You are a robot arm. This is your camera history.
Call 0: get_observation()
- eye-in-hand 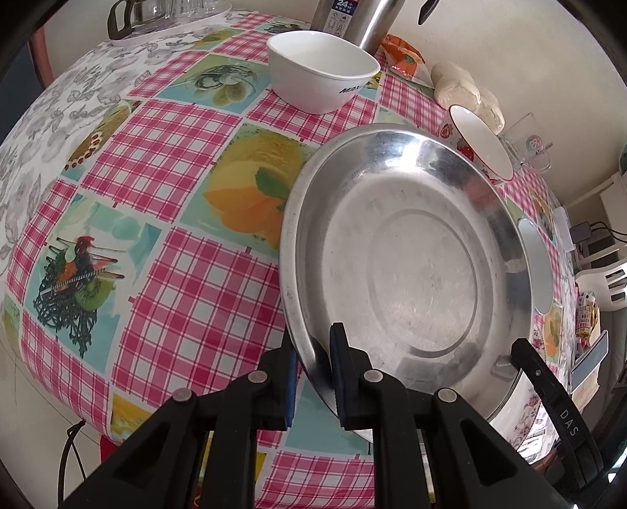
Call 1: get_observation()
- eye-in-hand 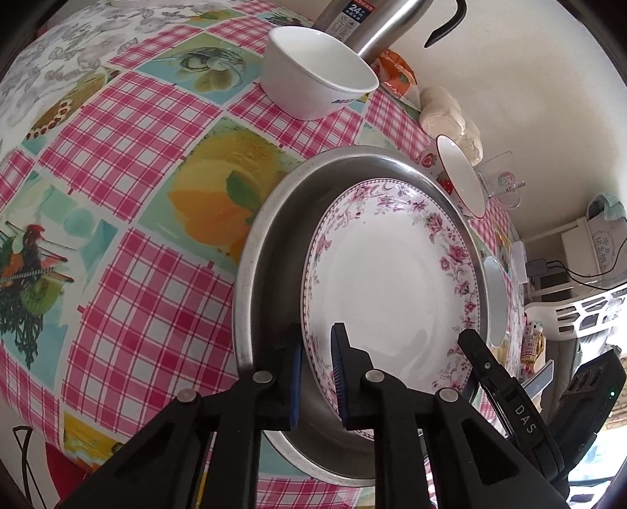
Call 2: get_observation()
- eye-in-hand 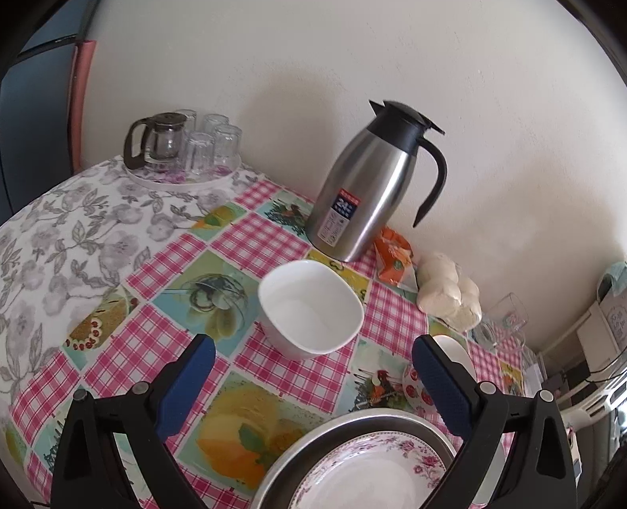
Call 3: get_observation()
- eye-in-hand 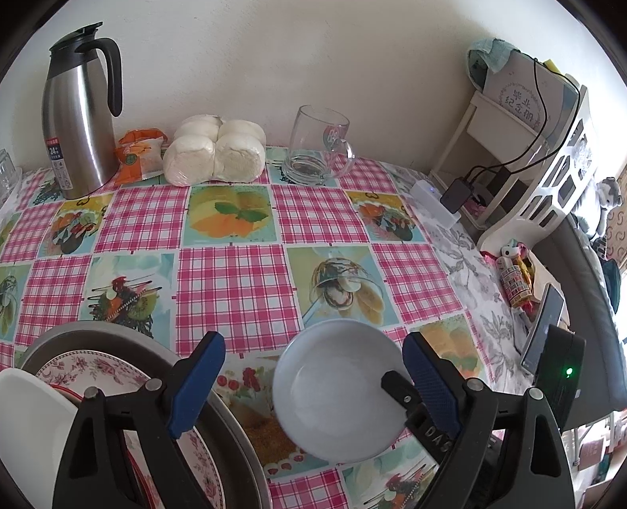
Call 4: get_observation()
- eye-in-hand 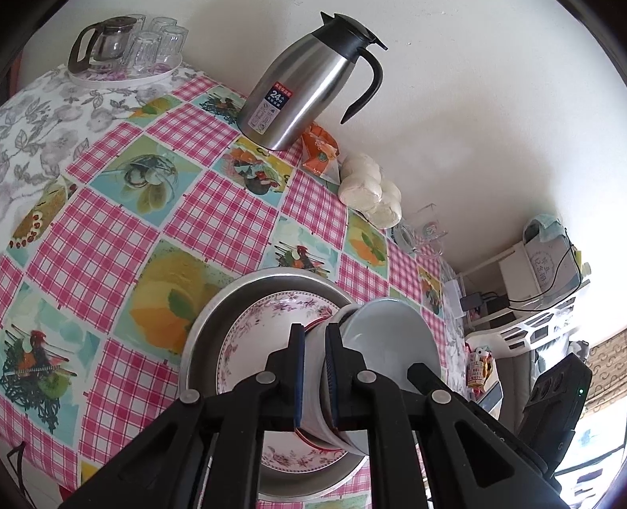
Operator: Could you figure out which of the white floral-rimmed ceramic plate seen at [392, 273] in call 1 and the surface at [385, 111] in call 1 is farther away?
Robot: The surface at [385, 111] in call 1.
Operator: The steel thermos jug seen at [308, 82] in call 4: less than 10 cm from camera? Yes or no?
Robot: No.
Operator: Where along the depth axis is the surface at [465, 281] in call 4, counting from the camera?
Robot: 79.0 cm.
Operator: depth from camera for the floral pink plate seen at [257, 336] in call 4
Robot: 21.5 cm.
